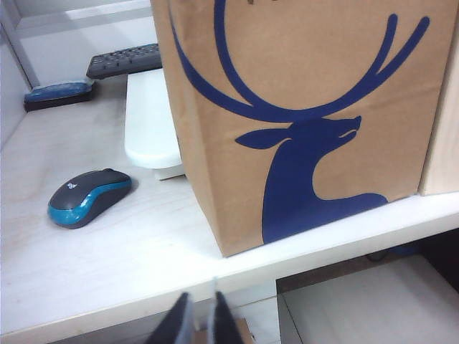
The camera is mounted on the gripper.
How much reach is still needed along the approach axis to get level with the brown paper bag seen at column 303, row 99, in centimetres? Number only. 16.5
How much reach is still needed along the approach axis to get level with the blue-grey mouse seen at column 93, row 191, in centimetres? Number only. 23.1
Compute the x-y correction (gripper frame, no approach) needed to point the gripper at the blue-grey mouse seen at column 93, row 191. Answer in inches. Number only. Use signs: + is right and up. [-5.7, -4.3]
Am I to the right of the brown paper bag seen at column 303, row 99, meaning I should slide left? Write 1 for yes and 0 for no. 0
